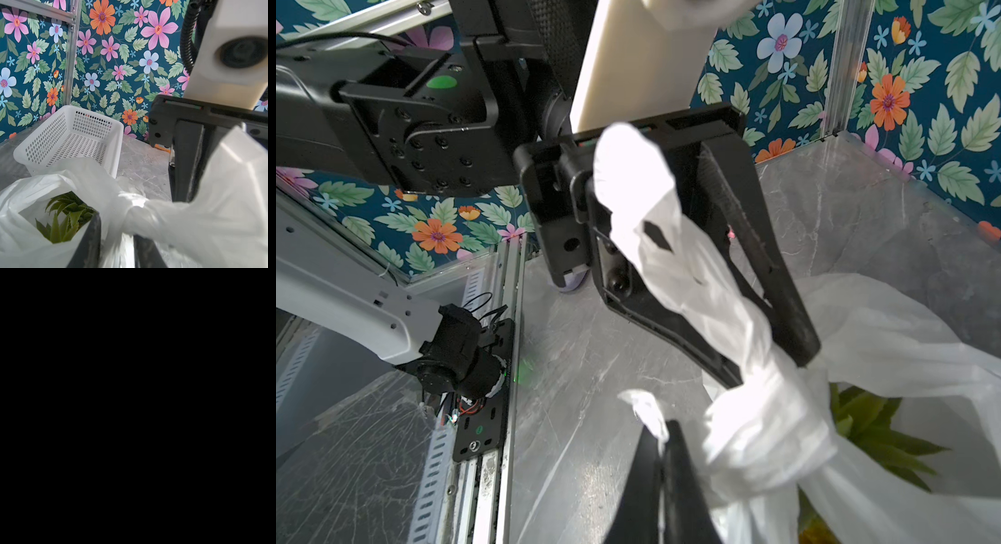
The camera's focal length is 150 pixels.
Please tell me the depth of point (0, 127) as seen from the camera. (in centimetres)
47.2 centimeters
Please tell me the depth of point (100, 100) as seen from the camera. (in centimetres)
80.0 centimeters
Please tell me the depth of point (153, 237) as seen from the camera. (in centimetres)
7.5 centimeters
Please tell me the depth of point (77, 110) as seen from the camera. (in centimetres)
61.5 centimeters
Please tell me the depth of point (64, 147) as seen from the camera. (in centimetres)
56.7 centimeters
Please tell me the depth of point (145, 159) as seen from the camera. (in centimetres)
70.1 centimeters
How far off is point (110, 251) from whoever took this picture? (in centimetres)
8.1 centimeters
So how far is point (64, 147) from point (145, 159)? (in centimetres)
35.7 centimeters
